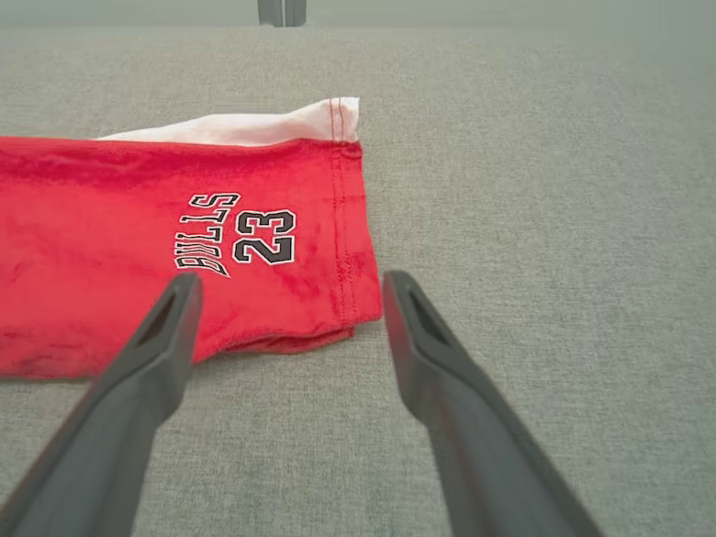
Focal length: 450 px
whats closer to the camera the spot at pixel [131, 476] or the spot at pixel [442, 284]
=> the spot at pixel [131, 476]
How far away from the viewer does the spot at pixel [328, 330] sit, in centimeters?
=> roughly 20.5 centimetres
How far from the camera would you say the spot at pixel [71, 233] is, in centimeters?
=> roughly 20.8 centimetres
Taking 50 centimetres as the threshold, is the spot at pixel [521, 356] beyond it from the camera? Answer yes or no.
=> no
